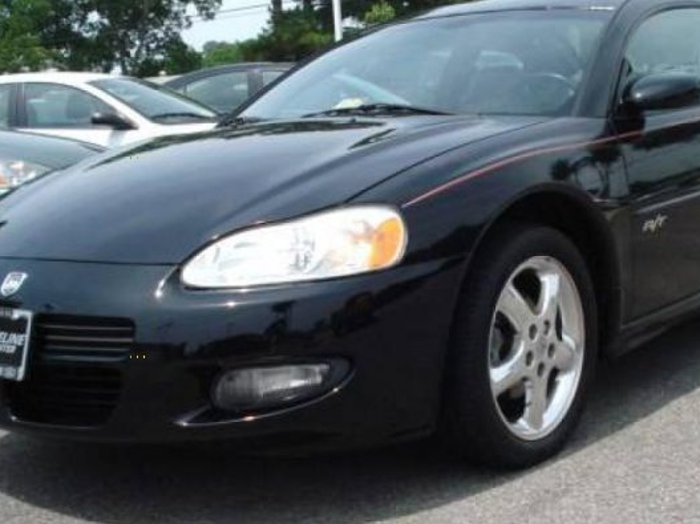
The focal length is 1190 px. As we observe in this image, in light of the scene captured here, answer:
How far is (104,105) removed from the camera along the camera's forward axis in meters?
9.57

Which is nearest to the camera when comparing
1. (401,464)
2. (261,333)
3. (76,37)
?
(261,333)

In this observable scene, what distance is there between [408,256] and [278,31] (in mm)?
39691

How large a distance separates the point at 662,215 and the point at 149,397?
74.2 inches

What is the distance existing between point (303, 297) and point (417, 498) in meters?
0.68

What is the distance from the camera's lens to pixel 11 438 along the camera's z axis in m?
3.90

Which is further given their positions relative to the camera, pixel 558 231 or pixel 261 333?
pixel 558 231

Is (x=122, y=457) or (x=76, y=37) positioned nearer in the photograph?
(x=122, y=457)

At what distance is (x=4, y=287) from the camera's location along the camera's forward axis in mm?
3193

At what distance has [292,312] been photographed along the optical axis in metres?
2.92

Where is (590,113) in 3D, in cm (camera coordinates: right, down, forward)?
(78, -48, 383)

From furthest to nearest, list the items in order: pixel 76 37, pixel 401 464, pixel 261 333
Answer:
pixel 76 37 > pixel 401 464 > pixel 261 333

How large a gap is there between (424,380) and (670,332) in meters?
2.33

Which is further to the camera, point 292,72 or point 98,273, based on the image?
point 292,72

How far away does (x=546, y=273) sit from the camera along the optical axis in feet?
11.5

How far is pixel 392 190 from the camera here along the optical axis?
10.3ft

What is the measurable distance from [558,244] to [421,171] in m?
0.55

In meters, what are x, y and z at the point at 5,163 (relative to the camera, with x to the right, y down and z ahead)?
(-1.99, -0.57, 7.00)

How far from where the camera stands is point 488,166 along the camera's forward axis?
333 centimetres

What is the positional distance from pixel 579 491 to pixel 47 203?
176 centimetres

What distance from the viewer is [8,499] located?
3.35 meters

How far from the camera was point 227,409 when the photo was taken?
2.96 metres

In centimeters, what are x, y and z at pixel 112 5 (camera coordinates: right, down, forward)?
(-1276, -1377, 6487)
